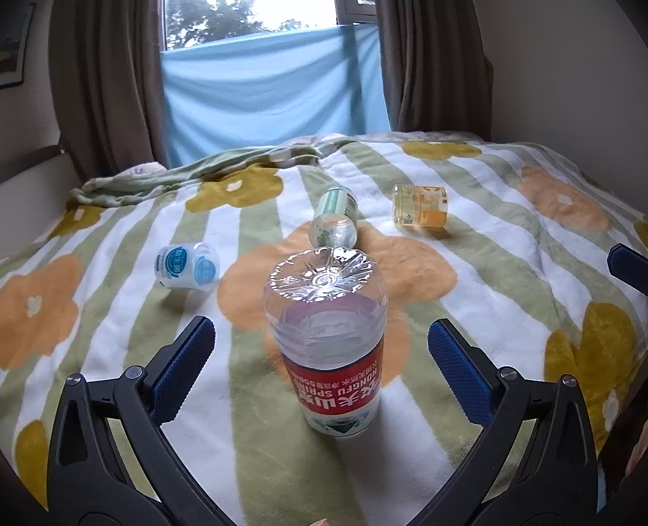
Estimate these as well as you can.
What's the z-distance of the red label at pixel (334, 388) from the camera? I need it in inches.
About 4.6 in.
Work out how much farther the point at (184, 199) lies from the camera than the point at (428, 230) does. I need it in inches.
About 7.7 in.
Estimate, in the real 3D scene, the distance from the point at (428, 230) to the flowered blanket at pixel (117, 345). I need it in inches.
About 17.4 in.
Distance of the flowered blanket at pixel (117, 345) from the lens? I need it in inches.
About 8.5 in.
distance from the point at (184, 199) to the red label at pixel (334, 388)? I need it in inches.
About 23.3 in.
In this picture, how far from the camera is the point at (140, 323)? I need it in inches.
About 9.8 in.
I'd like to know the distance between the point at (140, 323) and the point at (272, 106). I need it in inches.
About 41.7 in.
